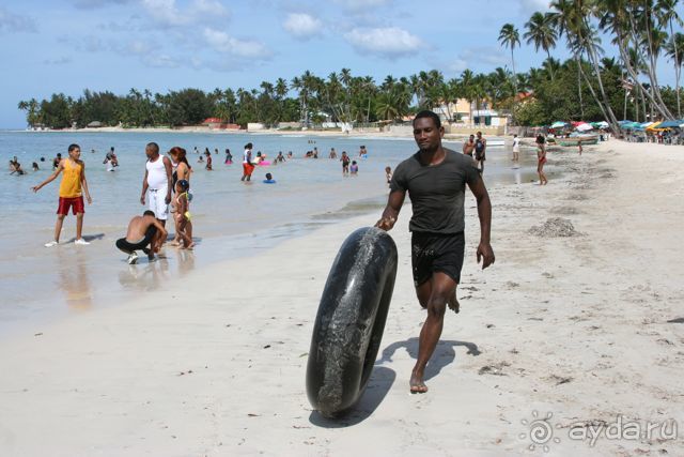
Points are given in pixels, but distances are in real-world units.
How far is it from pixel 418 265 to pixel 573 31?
199 feet

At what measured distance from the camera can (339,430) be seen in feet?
13.1

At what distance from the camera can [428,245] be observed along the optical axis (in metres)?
4.58

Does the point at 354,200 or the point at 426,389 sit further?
the point at 354,200

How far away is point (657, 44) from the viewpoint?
202 ft

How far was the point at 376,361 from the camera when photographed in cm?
515

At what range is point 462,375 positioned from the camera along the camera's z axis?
4.79 meters

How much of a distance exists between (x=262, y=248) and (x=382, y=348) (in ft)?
19.1

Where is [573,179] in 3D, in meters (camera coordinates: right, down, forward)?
(7.91, -1.68, 23.53)

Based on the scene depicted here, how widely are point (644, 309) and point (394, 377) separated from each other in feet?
8.60

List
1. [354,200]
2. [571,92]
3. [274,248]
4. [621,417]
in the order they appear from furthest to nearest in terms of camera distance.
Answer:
[571,92]
[354,200]
[274,248]
[621,417]

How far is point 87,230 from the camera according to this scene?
1383 cm

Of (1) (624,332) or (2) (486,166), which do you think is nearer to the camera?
(1) (624,332)

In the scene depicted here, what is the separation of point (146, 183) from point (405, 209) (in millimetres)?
7078

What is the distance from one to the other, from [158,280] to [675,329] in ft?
19.2

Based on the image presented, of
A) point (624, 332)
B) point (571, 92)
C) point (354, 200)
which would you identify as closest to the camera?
point (624, 332)

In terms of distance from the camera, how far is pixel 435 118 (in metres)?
4.58

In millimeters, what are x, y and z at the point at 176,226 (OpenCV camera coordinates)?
(-2634, -34, 10977)

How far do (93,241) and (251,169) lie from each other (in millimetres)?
14853

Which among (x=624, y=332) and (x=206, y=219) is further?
(x=206, y=219)

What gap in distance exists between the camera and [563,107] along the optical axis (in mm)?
74688

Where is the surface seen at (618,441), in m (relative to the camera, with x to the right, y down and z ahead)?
(1.48, 1.14, 3.68)

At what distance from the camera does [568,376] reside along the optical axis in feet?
15.2
